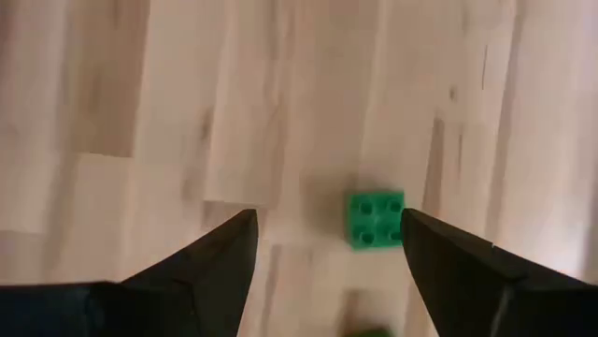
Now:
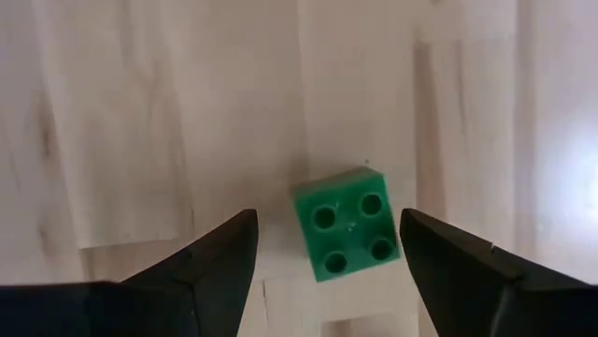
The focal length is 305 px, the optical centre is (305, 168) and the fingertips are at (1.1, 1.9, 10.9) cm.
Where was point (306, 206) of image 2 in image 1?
[352, 203]
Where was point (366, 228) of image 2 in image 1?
[389, 221]
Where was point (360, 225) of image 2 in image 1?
[386, 218]
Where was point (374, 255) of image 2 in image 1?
[391, 237]
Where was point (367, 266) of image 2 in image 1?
[386, 244]
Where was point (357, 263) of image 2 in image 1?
[380, 241]
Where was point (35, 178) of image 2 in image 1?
[191, 151]
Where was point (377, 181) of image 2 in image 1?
[400, 195]
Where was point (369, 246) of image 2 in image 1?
[389, 232]
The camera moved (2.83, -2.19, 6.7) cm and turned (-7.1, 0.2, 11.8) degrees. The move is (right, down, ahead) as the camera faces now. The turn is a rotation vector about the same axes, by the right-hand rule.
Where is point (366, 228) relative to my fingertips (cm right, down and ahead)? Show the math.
In image 1: (389, 221)
Lens distortion: small
Without the rotation = (389, 221) rotated by (7.1, -0.2, -11.8) degrees = (392, 165)
Disparity in y = 165 - 228 = -63 px
Pixels from centre = 165 - 168 = -3 px
Depth = (focal length * move down - pixels from centre * move ahead) / disparity = (305 * (-2.19) - (-3) * 6.7) / (-63) = (-667.95 - (-20.1)) / (-63) = -647.85 / (-63) = 10.3 cm
Right of the camera = (x - centre x) * depth / focal length = (366 - 305) * 10.3 / 305 = 2.1 cm
Down from the camera = (y - centre y) * depth / focal length = (228 - 168) * 10.3 / 305 = 2.0 cm
From the fingertips = (right, down, depth) - fingertips = (2.1, 2.0, 10.3) - (1.1, 1.9, 10.9) = (1.0, 0.1, -0.6) cm
Between the fingers? yes
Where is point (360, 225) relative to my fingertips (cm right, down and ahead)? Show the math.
In image 1: (386, 218)
Lens distortion: small
Without the rotation = (386, 218) rotated by (7.1, -0.2, -11.8) degrees = (389, 163)
Disparity in y = 163 - 225 = -62 px
Pixels from centre = 163 - 168 = -5 px
Depth = (focal length * move down - pixels from centre * move ahead) / disparity = (305 * (-2.19) - (-5) * 6.7) / (-62) = (-667.95 - (-33.5)) / (-62) = -634.45 / (-62) = 10.2 cm
Right of the camera = (x - centre x) * depth / focal length = (360 - 305) * 10.2 / 305 = 1.8 cm
Down from the camera = (y - centre y) * depth / focal length = (225 - 168) * 10.2 / 305 = 1.9 cm
From the fingertips = (right, down, depth) - fingertips = (1.8, 1.9, 10.2) - (1.1, 1.9, 10.9) = (0.7, 0.0, -0.7) cm
Between the fingers? yes
